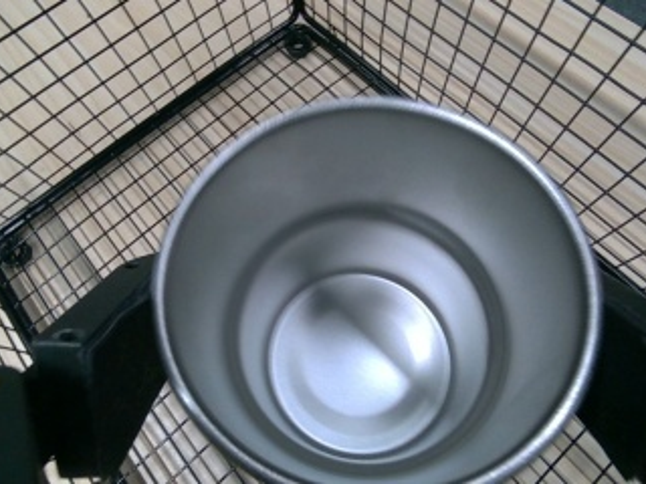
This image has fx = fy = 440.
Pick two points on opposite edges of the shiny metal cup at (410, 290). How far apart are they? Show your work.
Physical span ~ 6.7 cm
Endpoints: (156, 290), (598, 290)
Span in pixels = 598 - 156 = 442 px
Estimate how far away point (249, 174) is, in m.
0.083
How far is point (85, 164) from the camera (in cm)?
22.1
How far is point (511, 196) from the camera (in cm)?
7.9
